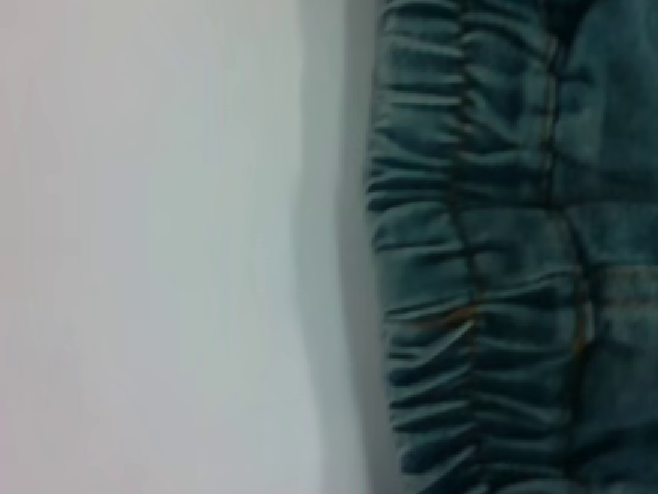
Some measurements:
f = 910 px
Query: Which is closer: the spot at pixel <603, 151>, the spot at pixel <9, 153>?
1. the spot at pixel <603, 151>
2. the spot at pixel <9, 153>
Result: 2
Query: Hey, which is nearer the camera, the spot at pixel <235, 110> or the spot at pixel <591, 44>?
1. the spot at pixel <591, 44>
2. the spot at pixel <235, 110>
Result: 2
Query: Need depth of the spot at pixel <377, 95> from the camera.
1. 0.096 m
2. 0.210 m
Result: 2
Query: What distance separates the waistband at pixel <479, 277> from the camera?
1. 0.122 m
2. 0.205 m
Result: 2
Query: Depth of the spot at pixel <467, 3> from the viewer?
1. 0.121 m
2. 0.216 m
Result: 2
